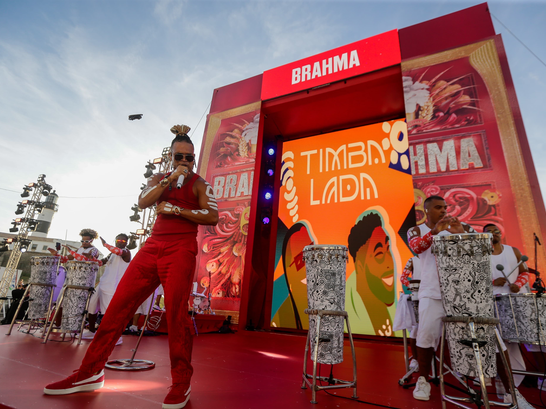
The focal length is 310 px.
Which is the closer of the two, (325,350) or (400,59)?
(325,350)

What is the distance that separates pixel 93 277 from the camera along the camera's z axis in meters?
4.04

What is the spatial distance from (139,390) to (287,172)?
24.2 ft

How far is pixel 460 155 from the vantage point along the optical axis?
5.83m

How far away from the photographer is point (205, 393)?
1979 mm

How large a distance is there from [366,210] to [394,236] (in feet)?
2.89

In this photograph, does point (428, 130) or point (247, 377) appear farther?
point (428, 130)

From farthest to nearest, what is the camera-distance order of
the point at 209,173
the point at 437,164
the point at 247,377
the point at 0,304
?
1. the point at 0,304
2. the point at 209,173
3. the point at 437,164
4. the point at 247,377

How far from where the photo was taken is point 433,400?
2164mm

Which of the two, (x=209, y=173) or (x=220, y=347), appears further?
(x=209, y=173)

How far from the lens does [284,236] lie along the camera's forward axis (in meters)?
8.37

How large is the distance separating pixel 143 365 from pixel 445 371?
110 inches

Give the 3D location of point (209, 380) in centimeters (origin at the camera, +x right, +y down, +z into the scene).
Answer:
(-48, 134, 237)

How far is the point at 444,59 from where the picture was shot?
658cm

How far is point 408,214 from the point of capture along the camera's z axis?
22.9ft

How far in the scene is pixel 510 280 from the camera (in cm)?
318

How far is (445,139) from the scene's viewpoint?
603 cm

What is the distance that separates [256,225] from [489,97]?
230 inches

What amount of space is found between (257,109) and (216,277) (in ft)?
15.1

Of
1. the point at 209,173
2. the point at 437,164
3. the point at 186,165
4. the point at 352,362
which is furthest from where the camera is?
the point at 209,173

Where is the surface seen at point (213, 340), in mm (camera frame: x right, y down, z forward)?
(-966, 2233, 5108)

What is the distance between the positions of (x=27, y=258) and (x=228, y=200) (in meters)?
29.7

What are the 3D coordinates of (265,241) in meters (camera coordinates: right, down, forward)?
(-0.22, 1.02, 8.57)
